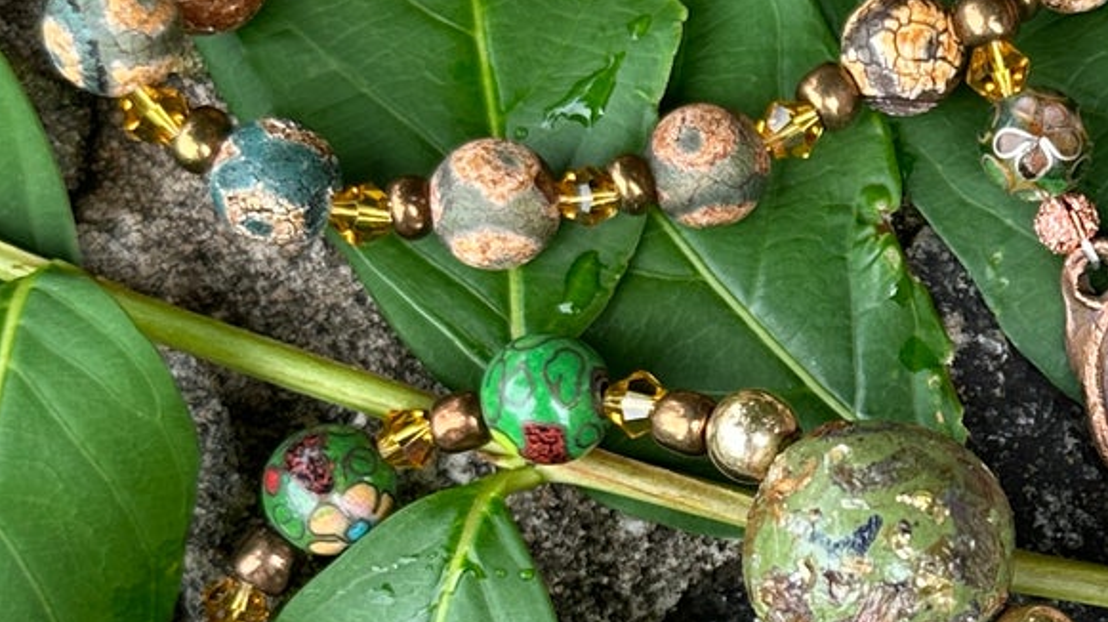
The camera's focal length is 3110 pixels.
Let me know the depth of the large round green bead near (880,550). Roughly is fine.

approximately 0.18 m

